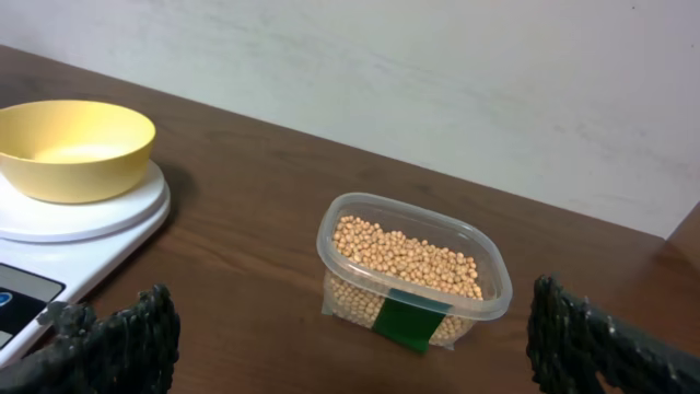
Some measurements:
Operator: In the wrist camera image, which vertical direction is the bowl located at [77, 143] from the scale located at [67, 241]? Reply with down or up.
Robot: Up
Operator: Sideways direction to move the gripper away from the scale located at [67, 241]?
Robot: Right
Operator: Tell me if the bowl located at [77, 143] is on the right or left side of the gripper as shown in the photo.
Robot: Left
